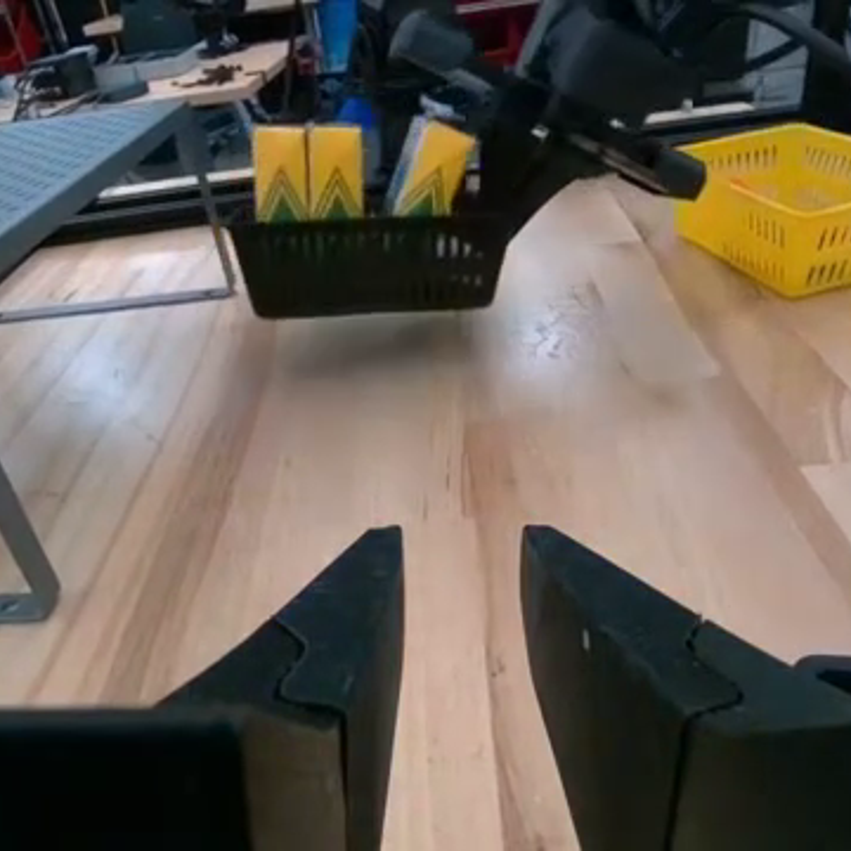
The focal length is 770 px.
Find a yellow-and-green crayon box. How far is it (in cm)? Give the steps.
Position in the image: (282, 187)
Edges: (279, 128), (283, 220)
Size in the image = √((283 - 279)² + (220 - 128)²) = 92 px
True size ≈ 4.5 cm
Depth = focal length × true size / size in the image = 770 × 4.5 / 92 = 37.7 cm
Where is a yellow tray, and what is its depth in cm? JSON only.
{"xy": [823, 185], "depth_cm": 52.6}
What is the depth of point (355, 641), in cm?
7.1
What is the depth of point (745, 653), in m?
0.068
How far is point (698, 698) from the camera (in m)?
0.060
